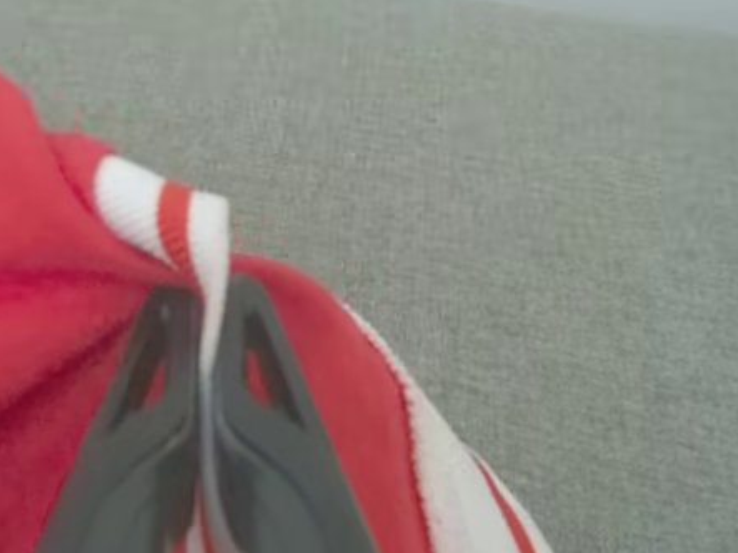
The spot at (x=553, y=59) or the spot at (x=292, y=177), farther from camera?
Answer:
The spot at (x=553, y=59), I'd say.
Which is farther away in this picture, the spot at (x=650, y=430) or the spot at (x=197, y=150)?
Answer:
That's the spot at (x=197, y=150).
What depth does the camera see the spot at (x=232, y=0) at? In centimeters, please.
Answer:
Its depth is about 29.6 cm.
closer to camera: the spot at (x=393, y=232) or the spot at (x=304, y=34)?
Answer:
The spot at (x=393, y=232), by the look of it.
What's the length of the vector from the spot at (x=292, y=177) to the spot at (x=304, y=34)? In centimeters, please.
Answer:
approx 7.8 cm
